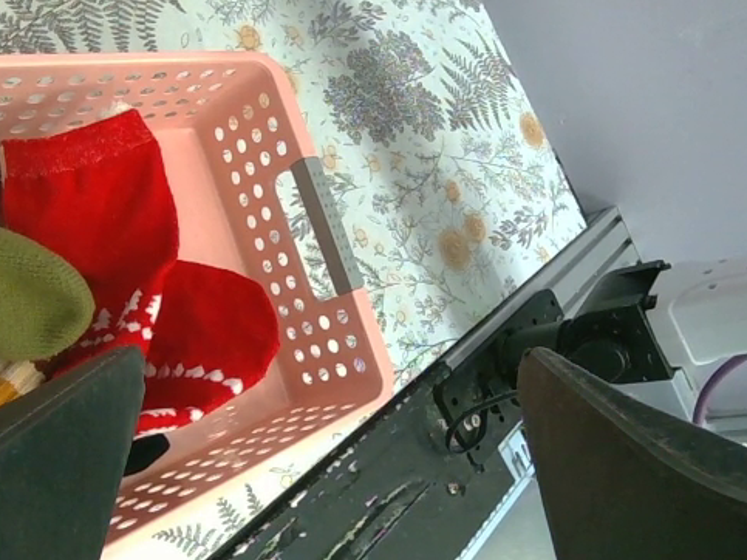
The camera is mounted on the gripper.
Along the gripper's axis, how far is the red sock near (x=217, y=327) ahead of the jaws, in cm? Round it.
9 cm.
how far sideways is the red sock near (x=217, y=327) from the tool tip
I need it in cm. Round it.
5 cm left.
